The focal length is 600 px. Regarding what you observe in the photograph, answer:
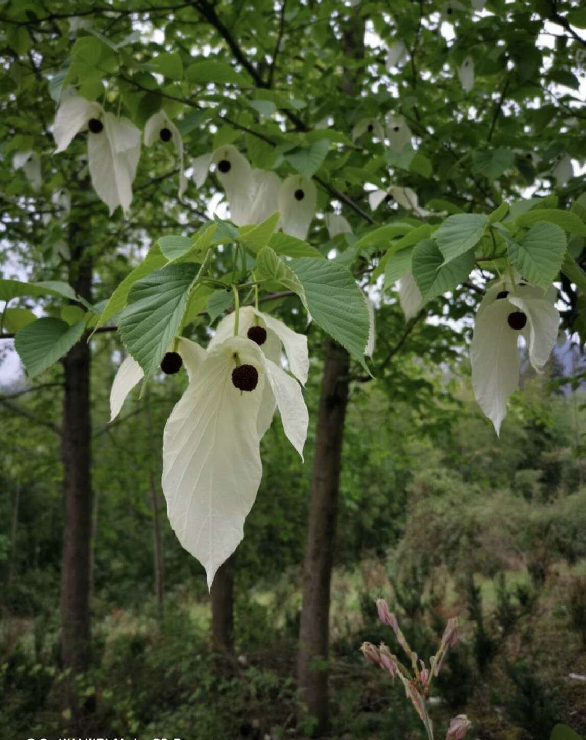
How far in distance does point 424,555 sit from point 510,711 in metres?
2.71

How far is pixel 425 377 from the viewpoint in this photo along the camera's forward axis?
5.76 metres

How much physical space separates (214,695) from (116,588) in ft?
22.4

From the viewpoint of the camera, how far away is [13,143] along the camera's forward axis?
212cm

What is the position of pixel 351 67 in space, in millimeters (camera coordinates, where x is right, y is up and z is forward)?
(275, 1422, 2805)

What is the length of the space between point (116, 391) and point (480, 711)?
3.54m

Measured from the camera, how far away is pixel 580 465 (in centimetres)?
346

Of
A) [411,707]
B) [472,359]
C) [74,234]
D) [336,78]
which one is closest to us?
[472,359]

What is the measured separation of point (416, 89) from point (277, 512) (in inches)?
192

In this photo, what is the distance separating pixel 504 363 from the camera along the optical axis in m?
0.91

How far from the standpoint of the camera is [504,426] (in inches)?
199

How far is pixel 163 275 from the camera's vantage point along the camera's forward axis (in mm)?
607

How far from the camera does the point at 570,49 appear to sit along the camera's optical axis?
96.7 inches

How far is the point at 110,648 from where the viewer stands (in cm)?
548

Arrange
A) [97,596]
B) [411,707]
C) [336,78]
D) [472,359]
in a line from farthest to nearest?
[97,596] > [411,707] > [336,78] > [472,359]

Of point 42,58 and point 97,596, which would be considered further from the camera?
point 97,596

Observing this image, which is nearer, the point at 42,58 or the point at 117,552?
the point at 42,58

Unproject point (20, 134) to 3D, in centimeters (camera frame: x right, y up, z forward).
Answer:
(-113, 97, 246)

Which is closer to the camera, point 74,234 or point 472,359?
point 472,359

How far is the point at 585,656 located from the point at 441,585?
218cm

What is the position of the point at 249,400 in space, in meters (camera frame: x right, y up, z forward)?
(-0.05, -0.03, 0.64)

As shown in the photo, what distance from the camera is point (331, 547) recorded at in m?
3.71

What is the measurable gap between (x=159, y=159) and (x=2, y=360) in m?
2.15
